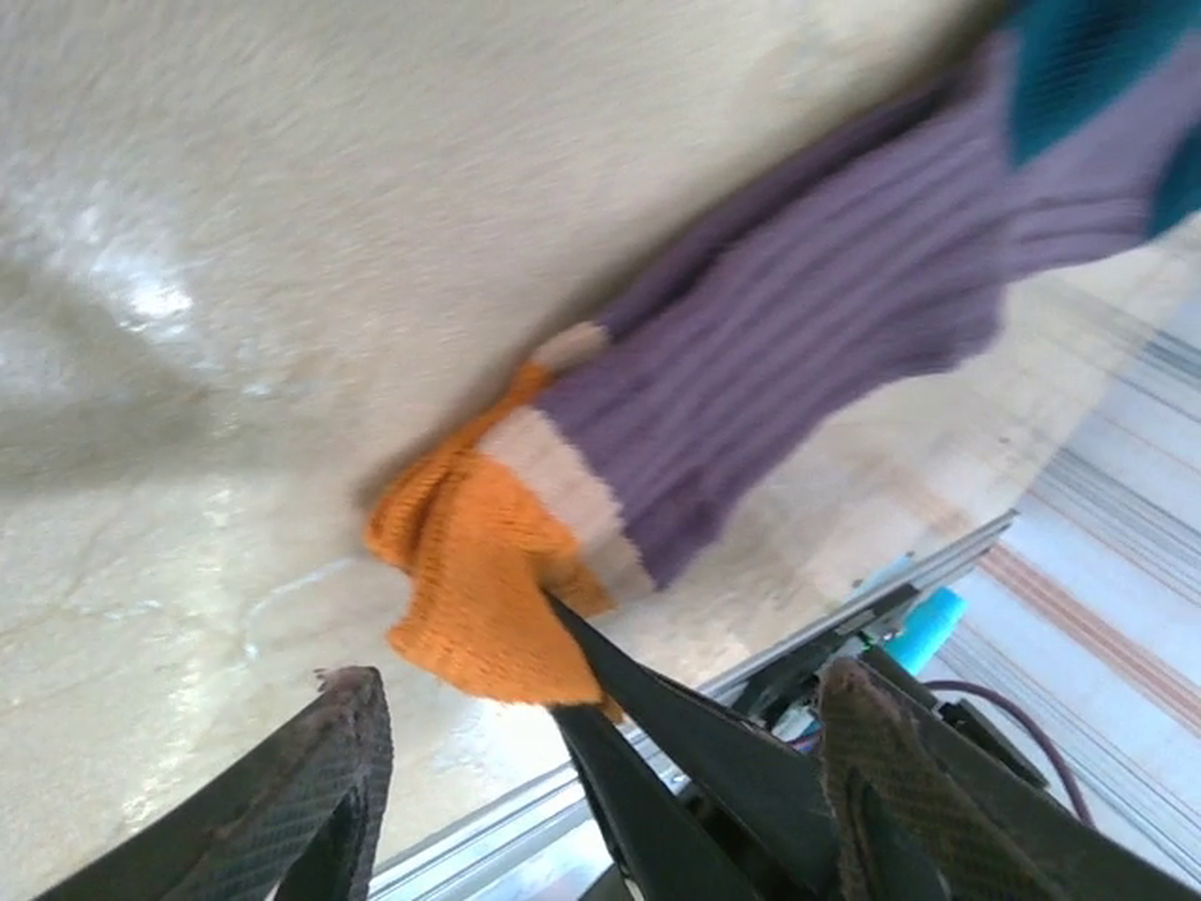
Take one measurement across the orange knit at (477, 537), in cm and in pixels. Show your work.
Physical size ≈ 5.1 cm
Edge pixels: (451, 436), (521, 700)
Size in pixels = √((521 - 451)² + (700 - 436)²) = 273 px
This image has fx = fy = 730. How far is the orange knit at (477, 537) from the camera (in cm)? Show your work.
Depth = focal length · physical size / size in pixels = 730 · 5.1 / 273 = 13.6 cm
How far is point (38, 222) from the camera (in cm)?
7.0
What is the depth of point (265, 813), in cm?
6.3
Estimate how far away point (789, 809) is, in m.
0.138
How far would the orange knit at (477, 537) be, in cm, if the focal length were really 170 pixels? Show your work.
Depth = focal length · physical size / size in pixels = 170 · 5.1 / 273 = 3.2 cm
